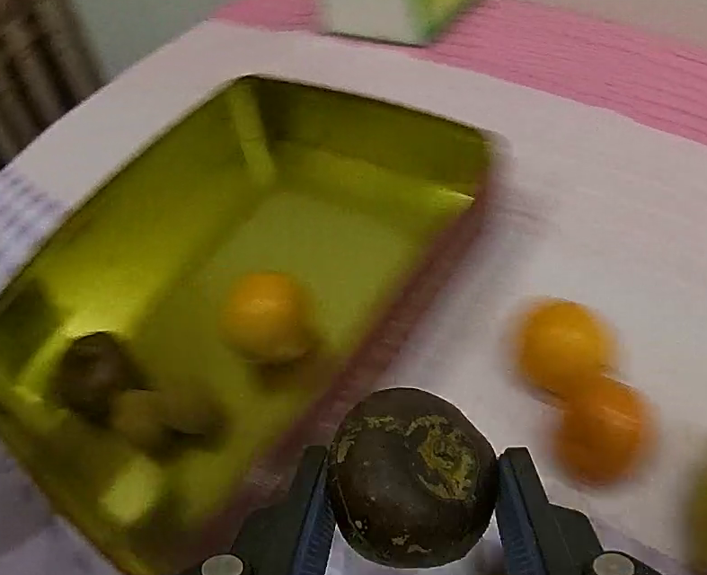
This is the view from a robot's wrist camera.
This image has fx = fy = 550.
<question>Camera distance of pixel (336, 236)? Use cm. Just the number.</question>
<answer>28.1</answer>
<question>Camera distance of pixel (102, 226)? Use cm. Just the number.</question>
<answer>28.1</answer>
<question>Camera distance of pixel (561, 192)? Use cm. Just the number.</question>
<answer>27.7</answer>
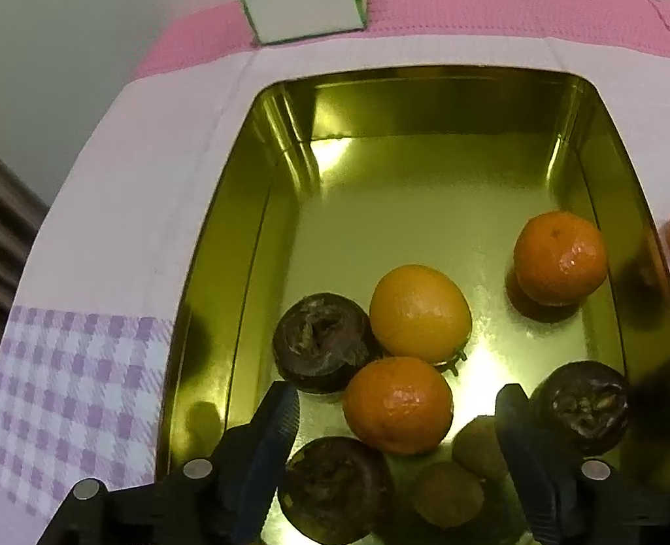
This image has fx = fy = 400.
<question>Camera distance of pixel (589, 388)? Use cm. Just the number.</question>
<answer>11.6</answer>
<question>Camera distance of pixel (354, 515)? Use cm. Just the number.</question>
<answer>11.7</answer>
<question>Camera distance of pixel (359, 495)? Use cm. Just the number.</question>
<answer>11.9</answer>
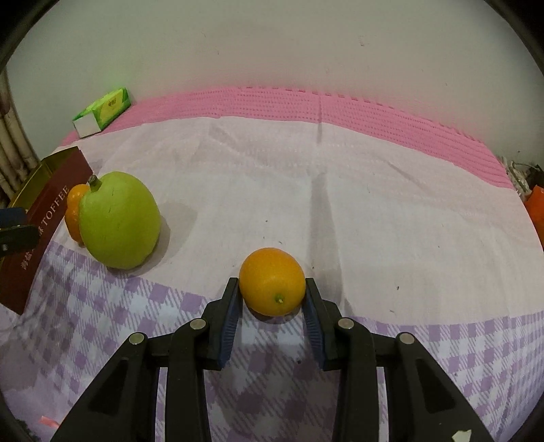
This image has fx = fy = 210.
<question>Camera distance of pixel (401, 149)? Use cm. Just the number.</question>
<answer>22.5</answer>
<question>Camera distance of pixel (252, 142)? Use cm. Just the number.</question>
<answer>21.7</answer>
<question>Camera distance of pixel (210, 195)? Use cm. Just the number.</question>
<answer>17.1</answer>
